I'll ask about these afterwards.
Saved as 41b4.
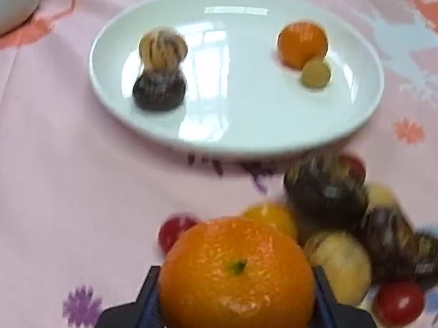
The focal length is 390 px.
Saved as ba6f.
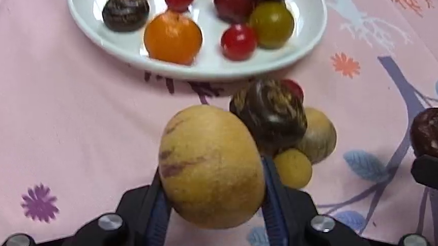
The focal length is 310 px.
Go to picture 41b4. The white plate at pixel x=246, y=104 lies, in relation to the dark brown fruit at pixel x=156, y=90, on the right side of it in the image.
